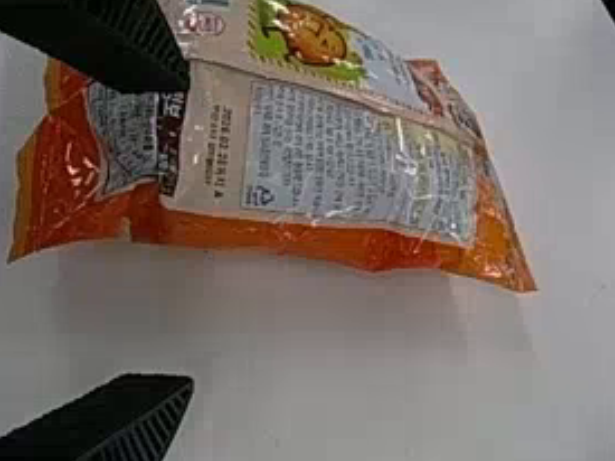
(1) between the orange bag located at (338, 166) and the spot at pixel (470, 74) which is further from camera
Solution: spot at pixel (470, 74)
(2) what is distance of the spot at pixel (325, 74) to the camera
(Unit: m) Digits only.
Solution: 0.218
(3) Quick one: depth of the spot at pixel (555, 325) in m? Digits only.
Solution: 0.272
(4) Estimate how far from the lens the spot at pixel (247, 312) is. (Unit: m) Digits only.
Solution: 0.223
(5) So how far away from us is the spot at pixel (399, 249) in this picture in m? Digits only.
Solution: 0.215
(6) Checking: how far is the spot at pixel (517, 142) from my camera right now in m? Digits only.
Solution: 0.347
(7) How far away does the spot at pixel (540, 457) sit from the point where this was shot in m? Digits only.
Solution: 0.228
